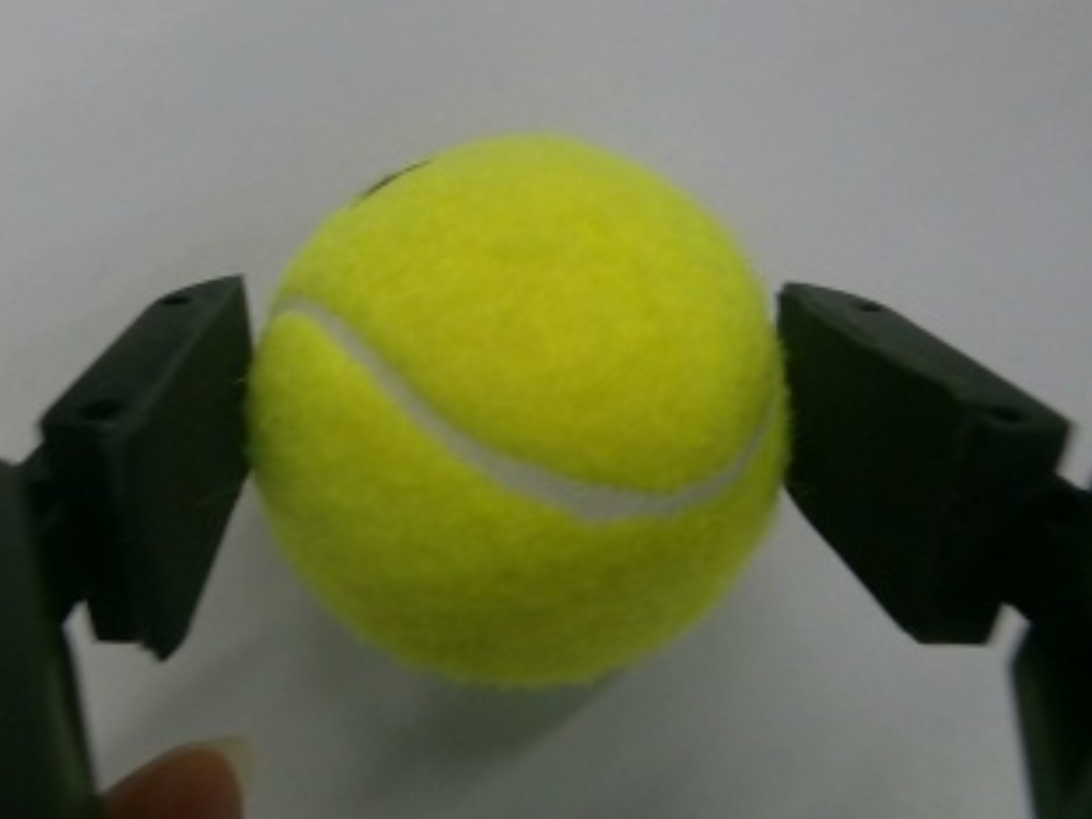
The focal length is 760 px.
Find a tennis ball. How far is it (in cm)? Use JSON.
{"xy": [516, 407], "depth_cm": 7.9}
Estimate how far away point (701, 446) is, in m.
0.082
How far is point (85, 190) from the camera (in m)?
0.137
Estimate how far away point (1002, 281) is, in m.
0.143
